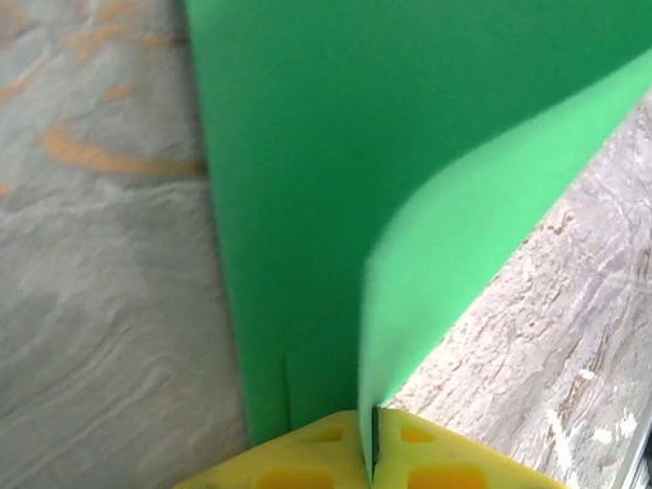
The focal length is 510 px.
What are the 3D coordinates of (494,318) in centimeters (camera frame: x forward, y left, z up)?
(12.8, -4.4, -1.9)

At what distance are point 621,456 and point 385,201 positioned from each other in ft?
0.684

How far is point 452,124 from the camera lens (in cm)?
9.9

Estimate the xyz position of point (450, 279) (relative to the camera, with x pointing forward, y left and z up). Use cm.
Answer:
(11.2, -2.8, -0.8)

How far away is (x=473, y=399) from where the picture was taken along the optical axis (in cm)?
12.6

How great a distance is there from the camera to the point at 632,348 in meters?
0.211

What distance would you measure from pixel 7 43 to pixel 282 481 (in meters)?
0.062

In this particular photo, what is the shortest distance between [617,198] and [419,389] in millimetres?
118

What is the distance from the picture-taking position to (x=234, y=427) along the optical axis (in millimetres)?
79

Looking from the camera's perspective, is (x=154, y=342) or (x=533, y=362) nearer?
(x=154, y=342)

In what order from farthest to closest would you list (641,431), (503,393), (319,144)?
(641,431) → (503,393) → (319,144)

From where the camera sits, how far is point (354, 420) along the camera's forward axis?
8.4 centimetres

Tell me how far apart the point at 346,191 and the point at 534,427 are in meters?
0.111

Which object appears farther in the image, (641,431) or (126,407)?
(641,431)

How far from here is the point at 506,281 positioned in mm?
129

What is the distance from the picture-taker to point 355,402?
9.7 centimetres

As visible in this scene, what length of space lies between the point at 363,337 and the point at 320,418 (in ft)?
0.055

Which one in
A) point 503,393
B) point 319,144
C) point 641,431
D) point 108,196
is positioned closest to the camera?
point 108,196

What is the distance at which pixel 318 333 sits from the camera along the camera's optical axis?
0.296ft

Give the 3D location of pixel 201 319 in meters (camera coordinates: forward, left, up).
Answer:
(0.073, 0.018, -0.011)

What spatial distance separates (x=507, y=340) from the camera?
13.4 cm

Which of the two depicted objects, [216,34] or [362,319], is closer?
[216,34]

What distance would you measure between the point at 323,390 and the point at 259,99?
0.052m
